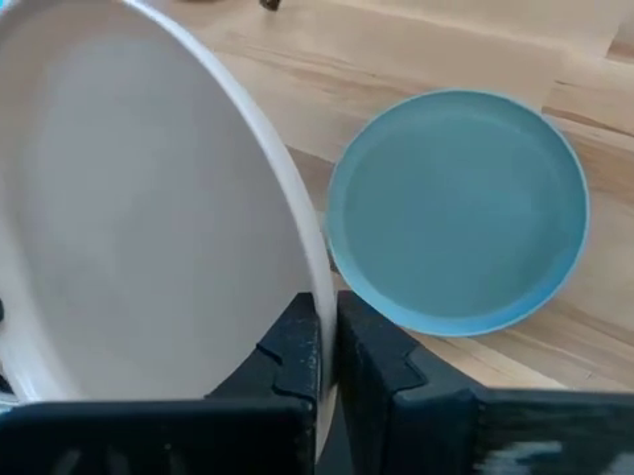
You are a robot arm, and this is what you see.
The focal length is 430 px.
(1) Depth ordering question: pixel (25, 58) in front of pixel (123, 285) relative to the camera? (yes/no)
Solution: yes
(2) is pixel (135, 197) more distant from the lens than pixel (505, 87)
(yes/no)
Solution: no
(3) If you measured from the camera, would pixel (86, 380) or pixel (633, 246) be closer?
Solution: pixel (86, 380)
(4) distance from camera to pixel (579, 40) in centimeters? Digits only.
Solution: 32.2
(5) From pixel (86, 380), how far is pixel (579, 40) in centimeters? Digits only.
Solution: 38.6
